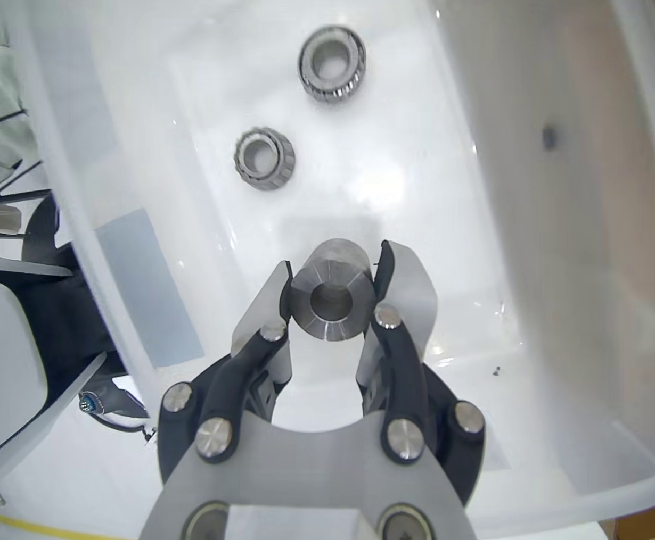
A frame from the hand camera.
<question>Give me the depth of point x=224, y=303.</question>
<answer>19.5 cm</answer>
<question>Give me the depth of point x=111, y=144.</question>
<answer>18.2 cm</answer>
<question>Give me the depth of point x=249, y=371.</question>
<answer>7.6 cm</answer>
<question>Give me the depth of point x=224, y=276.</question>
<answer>19.0 cm</answer>
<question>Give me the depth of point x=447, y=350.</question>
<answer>17.4 cm</answer>
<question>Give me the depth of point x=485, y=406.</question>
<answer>17.9 cm</answer>
